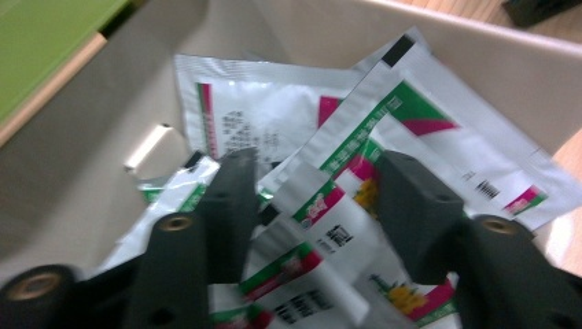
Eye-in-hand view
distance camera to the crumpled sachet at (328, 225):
98 millimeters.
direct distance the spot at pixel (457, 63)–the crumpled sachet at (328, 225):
61 millimeters.
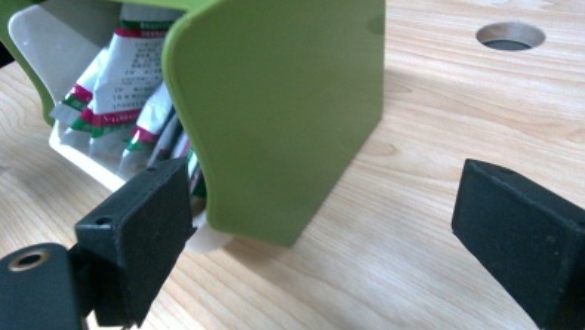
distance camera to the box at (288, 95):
126 millimeters.
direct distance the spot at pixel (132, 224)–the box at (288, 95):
80 millimeters.
